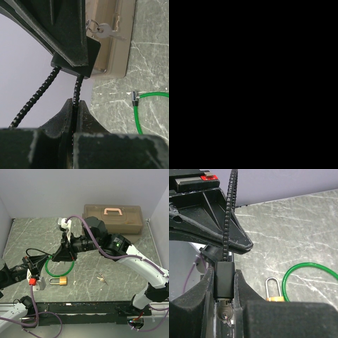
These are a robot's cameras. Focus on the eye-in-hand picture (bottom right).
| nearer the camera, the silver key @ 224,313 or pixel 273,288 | The silver key @ 224,313 |
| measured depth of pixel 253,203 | 28.8 inches |
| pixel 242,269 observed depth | 22.7 inches |
